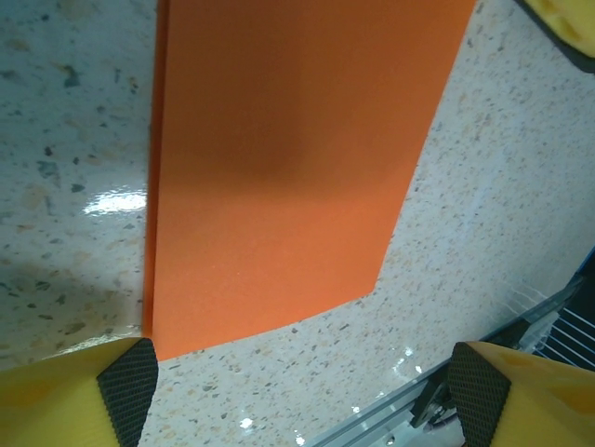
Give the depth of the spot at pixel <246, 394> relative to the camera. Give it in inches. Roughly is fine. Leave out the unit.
6

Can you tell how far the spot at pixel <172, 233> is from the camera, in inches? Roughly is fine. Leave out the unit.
4

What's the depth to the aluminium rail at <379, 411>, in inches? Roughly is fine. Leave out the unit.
11

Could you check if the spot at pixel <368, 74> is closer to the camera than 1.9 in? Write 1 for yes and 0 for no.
0

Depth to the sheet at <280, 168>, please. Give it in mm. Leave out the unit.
101

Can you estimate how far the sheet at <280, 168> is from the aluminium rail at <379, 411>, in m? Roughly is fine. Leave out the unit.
0.25

